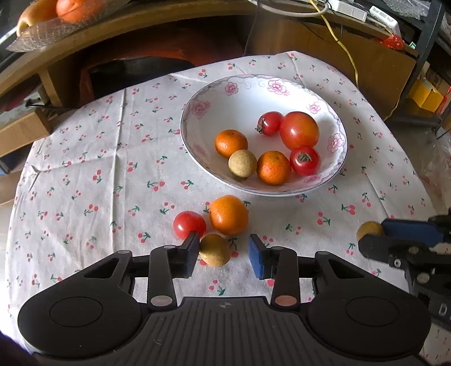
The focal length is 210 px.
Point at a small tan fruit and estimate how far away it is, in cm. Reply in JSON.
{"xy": [215, 250], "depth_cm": 15.7}
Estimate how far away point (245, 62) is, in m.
0.30
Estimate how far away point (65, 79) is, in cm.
25.8
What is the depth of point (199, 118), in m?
0.23
